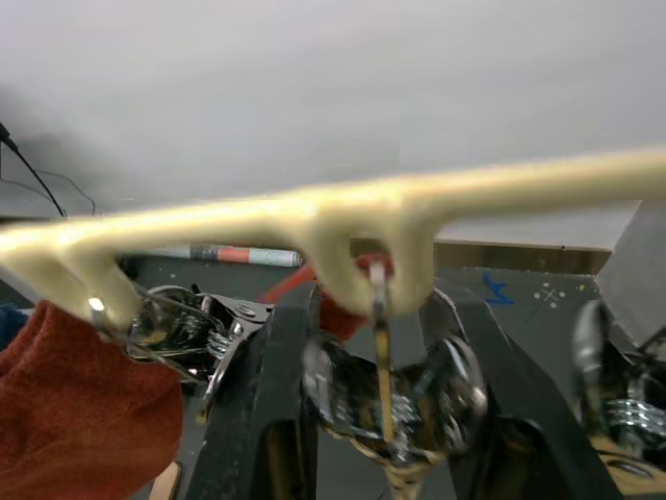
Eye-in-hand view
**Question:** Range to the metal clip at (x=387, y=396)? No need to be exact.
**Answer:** 7 cm.

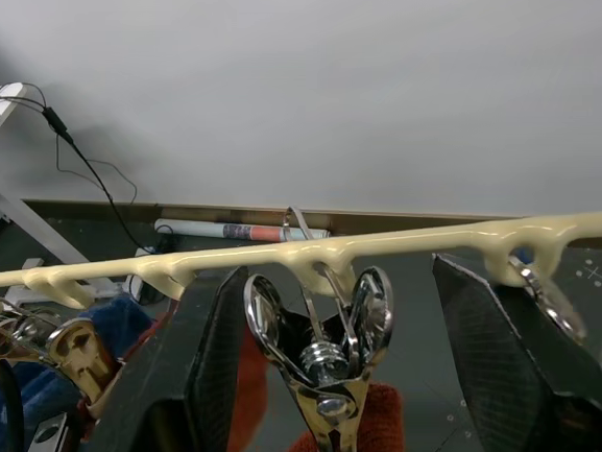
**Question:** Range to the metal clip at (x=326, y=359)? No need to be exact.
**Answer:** 10 cm.

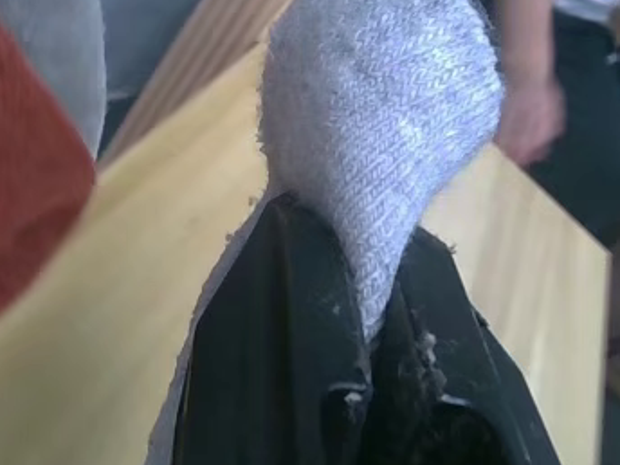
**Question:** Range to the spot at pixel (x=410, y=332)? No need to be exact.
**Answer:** 7 cm.

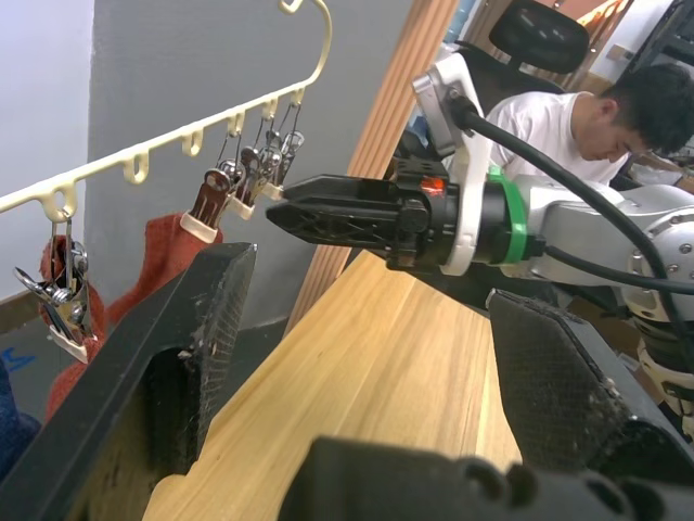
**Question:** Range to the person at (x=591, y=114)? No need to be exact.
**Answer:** 103 cm.

